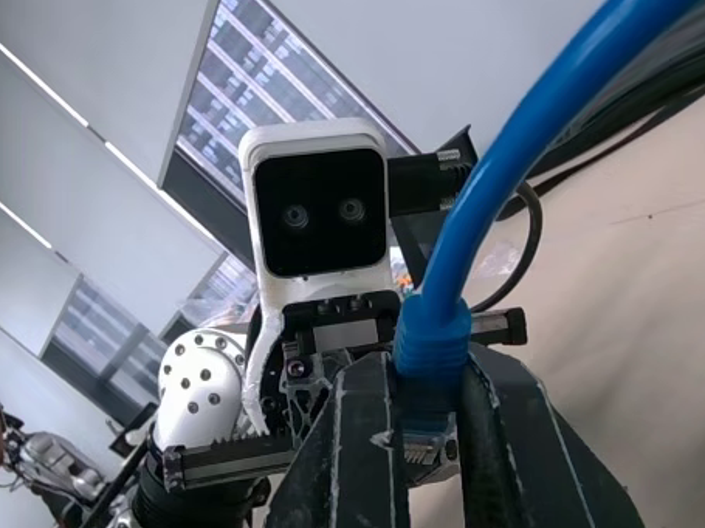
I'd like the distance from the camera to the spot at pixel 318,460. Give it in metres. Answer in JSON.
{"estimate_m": 0.069}

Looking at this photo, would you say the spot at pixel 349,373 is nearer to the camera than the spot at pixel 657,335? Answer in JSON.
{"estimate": true}

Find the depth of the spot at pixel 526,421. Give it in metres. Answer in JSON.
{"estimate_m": 0.069}

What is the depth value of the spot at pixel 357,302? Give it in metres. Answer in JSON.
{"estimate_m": 0.191}

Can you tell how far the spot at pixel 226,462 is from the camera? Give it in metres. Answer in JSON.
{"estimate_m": 0.185}

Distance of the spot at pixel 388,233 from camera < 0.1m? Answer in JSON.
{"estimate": false}

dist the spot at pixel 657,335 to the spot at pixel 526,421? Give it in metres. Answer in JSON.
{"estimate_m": 0.242}

